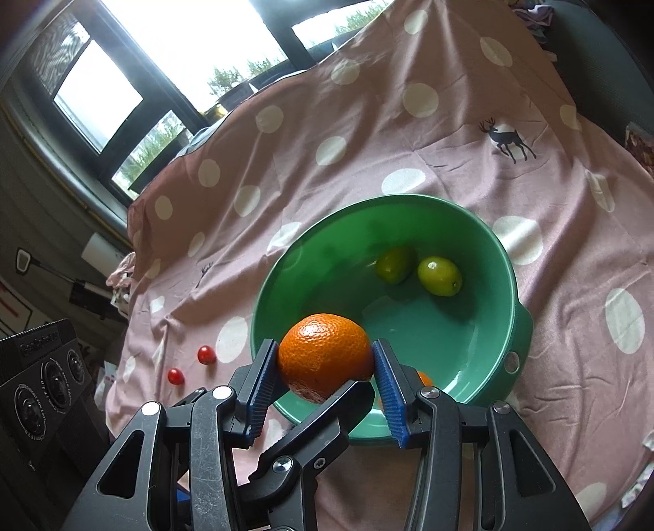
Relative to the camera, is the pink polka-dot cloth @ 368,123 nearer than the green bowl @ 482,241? nope
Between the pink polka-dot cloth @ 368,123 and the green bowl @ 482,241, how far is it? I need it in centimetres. 36.5cm
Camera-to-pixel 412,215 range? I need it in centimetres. 21.8cm
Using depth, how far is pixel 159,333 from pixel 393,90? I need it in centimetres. 64.3cm
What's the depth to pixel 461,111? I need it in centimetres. 30.5cm
